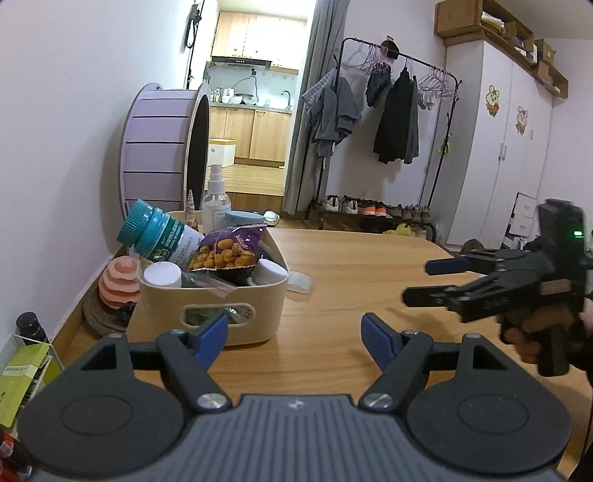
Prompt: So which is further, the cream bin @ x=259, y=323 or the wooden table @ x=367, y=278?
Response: the wooden table

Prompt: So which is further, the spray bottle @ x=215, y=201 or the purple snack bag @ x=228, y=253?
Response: the spray bottle

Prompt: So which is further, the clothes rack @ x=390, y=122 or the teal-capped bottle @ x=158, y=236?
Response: the clothes rack

